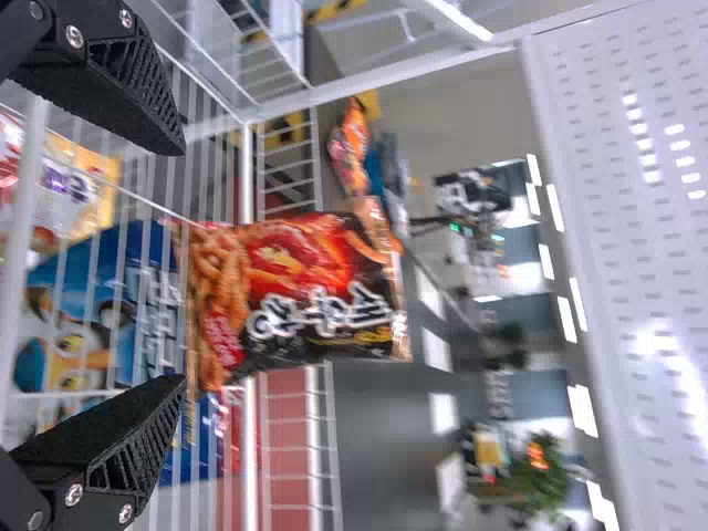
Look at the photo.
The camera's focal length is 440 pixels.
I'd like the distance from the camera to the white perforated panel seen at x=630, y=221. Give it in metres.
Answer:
0.388
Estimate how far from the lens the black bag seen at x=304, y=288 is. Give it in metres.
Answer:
0.397
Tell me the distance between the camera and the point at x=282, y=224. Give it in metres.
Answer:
0.416
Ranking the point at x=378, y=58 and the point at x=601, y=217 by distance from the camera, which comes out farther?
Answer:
point at x=378, y=58
